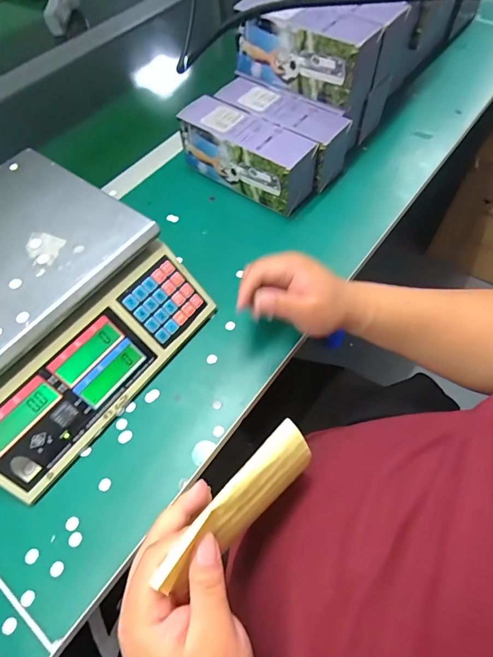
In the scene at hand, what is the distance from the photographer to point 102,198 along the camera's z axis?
1.406 ft

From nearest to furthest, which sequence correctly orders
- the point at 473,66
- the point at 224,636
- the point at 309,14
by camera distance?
the point at 224,636 → the point at 309,14 → the point at 473,66

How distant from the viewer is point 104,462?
1.236ft

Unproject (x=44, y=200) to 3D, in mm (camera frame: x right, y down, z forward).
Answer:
(-227, -143, 428)

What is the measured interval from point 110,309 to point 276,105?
363mm

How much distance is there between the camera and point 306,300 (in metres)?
0.363

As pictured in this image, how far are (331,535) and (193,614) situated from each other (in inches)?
4.29

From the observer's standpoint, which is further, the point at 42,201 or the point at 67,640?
the point at 42,201

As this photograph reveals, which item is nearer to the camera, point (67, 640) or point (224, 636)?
point (224, 636)

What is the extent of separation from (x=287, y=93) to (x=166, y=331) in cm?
39.3

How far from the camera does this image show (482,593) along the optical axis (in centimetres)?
20.4

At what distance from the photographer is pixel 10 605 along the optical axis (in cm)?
32.1

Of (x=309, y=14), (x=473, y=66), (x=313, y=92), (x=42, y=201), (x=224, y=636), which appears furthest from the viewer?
(x=473, y=66)

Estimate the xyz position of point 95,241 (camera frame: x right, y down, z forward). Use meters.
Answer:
(-0.156, -0.090, 0.394)

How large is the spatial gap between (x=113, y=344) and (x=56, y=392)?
0.070 m

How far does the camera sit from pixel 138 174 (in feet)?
1.911

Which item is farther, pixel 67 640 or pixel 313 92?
pixel 313 92

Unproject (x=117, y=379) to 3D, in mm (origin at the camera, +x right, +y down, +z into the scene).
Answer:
(-136, 53, 403)

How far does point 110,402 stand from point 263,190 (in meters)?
0.337

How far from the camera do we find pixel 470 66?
80.5 cm

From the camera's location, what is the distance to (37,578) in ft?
1.087

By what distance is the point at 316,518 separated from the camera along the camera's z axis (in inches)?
11.80

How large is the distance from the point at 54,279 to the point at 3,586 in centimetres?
27.4
